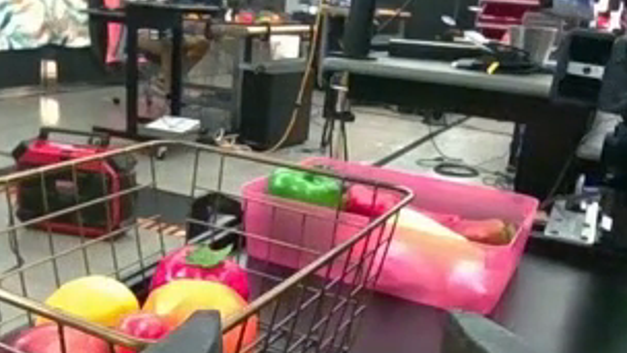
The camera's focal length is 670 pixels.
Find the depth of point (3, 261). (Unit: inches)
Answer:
About 105.6 inches from the camera.
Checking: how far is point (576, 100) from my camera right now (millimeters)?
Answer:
Looks like 575 millimeters.
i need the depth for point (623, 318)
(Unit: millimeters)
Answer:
586 millimeters.
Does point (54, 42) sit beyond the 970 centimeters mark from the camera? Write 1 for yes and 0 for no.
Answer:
0
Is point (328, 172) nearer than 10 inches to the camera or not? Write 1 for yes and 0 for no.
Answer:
0
